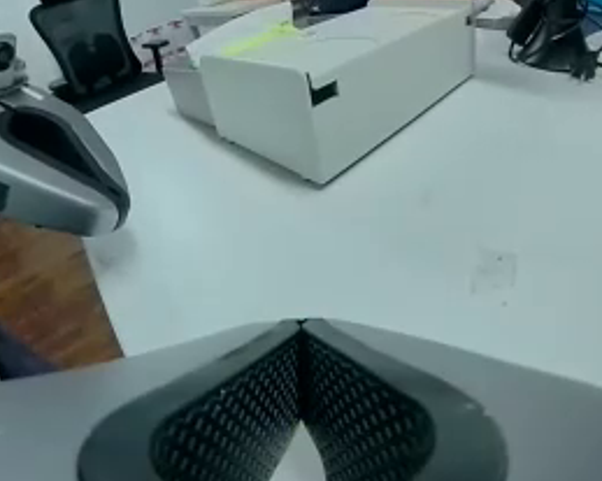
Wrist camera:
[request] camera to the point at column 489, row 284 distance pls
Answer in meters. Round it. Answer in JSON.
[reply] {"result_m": 0.17}
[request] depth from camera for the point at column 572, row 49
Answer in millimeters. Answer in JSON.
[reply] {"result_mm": 294}
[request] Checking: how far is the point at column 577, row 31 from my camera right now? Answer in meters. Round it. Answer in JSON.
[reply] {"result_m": 0.29}
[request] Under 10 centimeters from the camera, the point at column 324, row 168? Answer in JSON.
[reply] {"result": false}
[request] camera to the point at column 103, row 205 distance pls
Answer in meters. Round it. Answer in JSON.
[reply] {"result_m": 0.17}
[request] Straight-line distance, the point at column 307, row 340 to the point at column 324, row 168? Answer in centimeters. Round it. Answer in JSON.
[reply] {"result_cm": 15}
